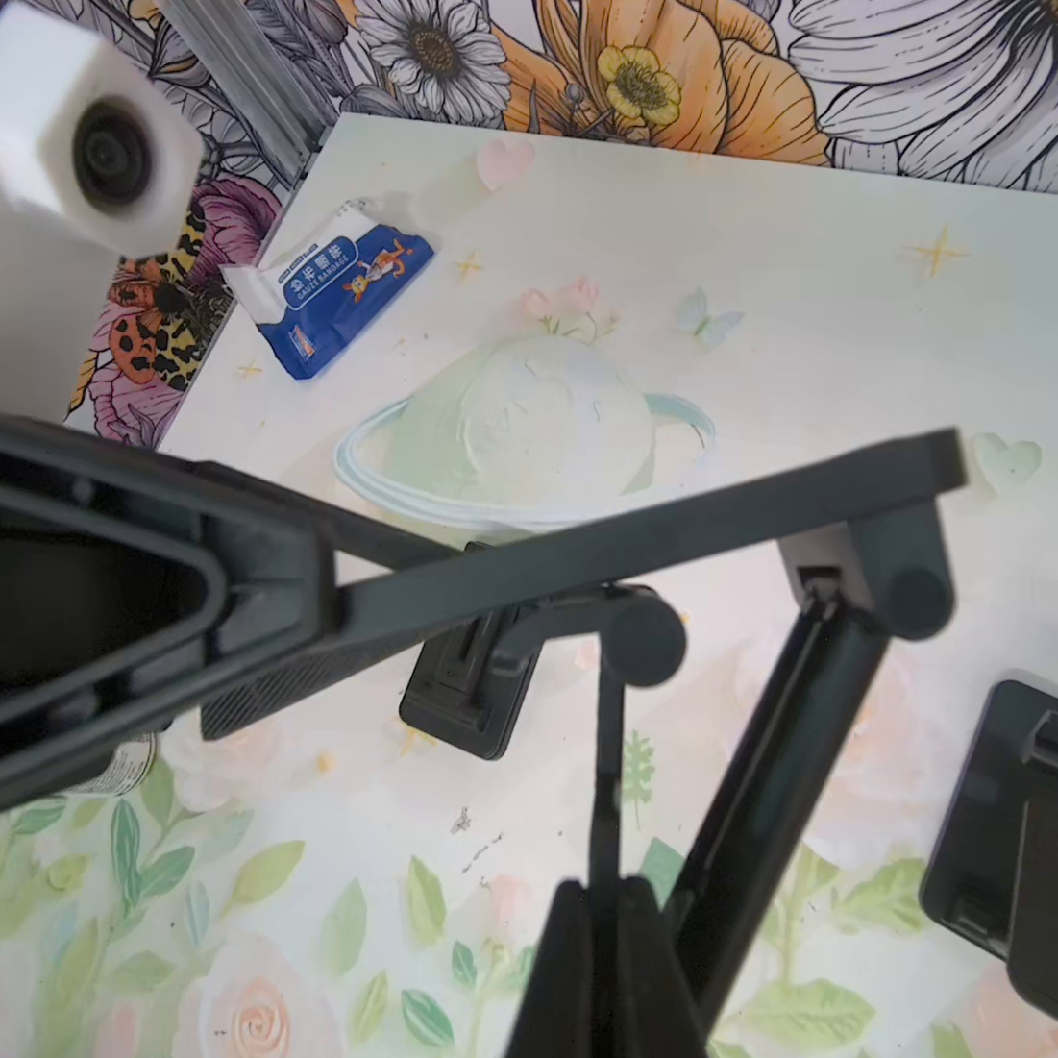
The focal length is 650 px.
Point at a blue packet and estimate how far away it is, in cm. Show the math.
Pixel: (337, 284)
Endpoints: (259, 330), (406, 232)
Size in the image = sqrt((406 - 259)**2 + (330 - 232)**2) = 177 px
True size ~ 12.8 cm
Depth = focal length * true size / size in the image = 650 * 12.8 / 177 = 47.0 cm
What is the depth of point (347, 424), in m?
0.475
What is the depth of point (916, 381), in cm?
38.5
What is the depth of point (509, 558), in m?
0.087
